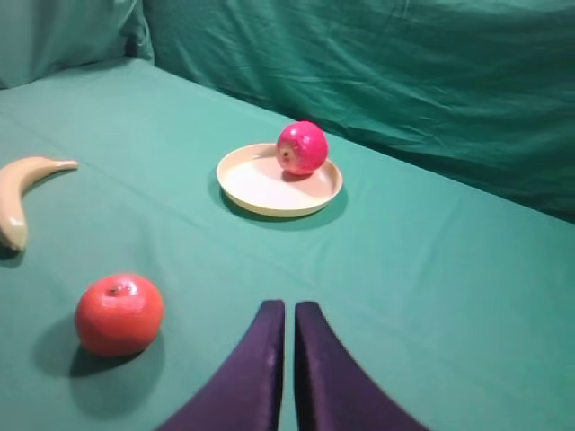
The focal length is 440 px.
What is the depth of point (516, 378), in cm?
43.1
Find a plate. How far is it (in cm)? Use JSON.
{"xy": [252, 179], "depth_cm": 67.0}
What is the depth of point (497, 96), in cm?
66.7
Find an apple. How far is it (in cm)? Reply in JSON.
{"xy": [119, 318], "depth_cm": 38.8}
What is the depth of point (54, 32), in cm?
88.7
